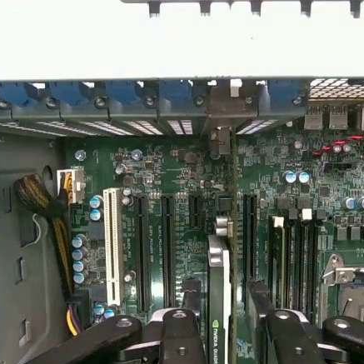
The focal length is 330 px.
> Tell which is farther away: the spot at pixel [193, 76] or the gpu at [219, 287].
gpu at [219, 287]
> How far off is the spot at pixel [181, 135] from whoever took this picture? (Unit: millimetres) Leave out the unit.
245
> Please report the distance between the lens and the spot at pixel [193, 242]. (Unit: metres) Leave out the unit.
0.25
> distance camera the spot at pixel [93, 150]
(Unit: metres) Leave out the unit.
0.25
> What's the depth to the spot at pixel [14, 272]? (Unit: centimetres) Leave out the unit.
19
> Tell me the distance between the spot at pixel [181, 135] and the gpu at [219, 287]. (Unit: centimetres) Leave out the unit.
11
